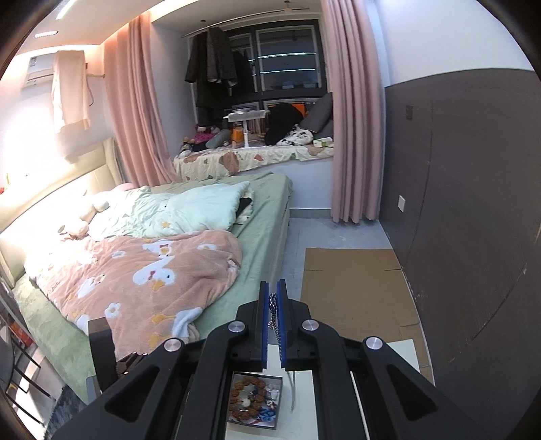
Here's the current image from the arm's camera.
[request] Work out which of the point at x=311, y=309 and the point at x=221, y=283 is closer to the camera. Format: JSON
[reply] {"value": "point at x=221, y=283"}
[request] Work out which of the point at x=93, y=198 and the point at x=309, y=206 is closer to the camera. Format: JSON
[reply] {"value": "point at x=93, y=198"}
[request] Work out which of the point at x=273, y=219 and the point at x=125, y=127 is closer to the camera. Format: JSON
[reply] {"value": "point at x=273, y=219"}
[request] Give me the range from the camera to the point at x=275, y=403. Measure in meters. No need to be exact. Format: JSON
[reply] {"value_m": 0.32}
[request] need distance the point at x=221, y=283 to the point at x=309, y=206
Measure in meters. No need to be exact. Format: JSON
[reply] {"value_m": 1.40}
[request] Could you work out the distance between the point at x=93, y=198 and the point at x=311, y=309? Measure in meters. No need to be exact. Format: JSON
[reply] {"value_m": 1.73}
